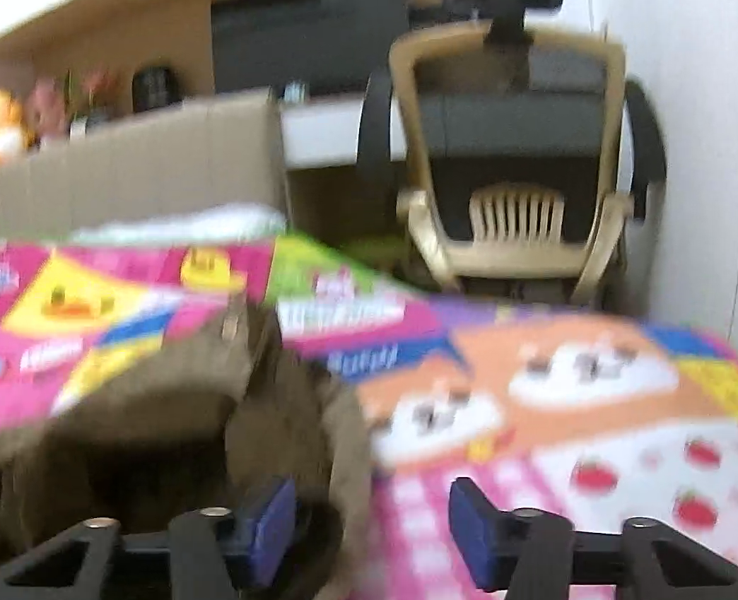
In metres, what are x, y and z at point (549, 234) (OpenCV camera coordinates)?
(0.374, -0.143, 1.051)

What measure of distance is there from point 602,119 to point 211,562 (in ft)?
3.609

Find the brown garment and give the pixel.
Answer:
(137, 444)

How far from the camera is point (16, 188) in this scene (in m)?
1.583

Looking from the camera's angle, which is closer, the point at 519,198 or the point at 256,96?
the point at 519,198

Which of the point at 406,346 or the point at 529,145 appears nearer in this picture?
the point at 406,346

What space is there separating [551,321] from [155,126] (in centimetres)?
137.3

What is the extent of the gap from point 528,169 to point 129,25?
1794 mm

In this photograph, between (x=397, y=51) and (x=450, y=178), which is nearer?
(x=397, y=51)

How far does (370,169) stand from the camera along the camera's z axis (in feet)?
3.525

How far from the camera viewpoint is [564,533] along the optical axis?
0.083 meters

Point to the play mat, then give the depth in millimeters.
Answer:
[611,423], 330 millimeters

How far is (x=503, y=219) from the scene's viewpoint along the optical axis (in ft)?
3.520

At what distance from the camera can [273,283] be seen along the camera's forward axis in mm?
943

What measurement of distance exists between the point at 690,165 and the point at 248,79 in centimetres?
147.0

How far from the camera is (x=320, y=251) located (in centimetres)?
105.7

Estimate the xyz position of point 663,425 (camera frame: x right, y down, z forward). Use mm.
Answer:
(209, 83, 323)

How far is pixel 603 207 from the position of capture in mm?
1019

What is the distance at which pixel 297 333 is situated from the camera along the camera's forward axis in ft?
1.697
